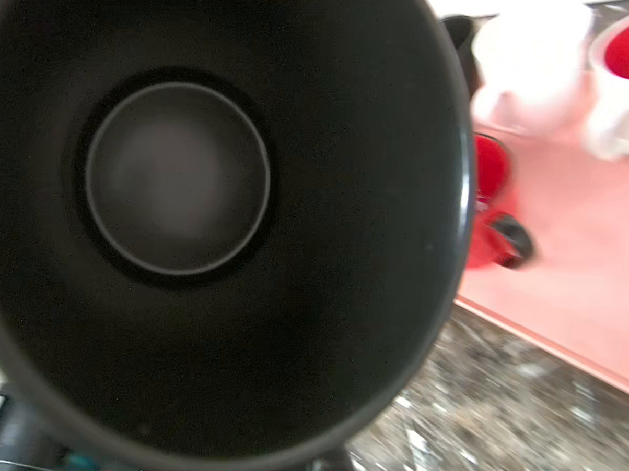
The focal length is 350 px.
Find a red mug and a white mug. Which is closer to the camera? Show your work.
Red mug: pixel (494, 209), depth ≈ 25.9 cm
White mug: pixel (522, 76), depth ≈ 30.2 cm
Compare the depths: 25.9 < 30.2
Closer: red mug
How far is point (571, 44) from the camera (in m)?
0.282
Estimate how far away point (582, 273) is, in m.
0.275
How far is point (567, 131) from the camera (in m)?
0.345
